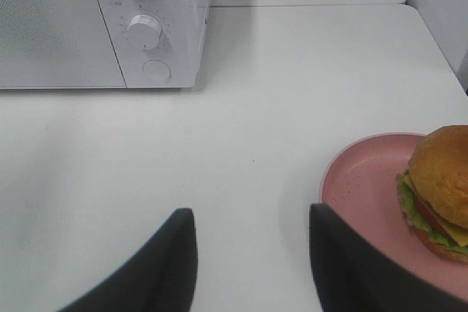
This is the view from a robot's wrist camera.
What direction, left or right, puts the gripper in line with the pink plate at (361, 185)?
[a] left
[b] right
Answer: [b]
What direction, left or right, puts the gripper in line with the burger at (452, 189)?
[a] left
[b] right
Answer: [b]
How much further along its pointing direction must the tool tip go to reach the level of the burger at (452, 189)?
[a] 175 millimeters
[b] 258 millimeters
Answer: [a]
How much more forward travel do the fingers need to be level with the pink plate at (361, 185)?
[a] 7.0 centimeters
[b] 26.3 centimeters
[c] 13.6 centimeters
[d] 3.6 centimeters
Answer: [b]
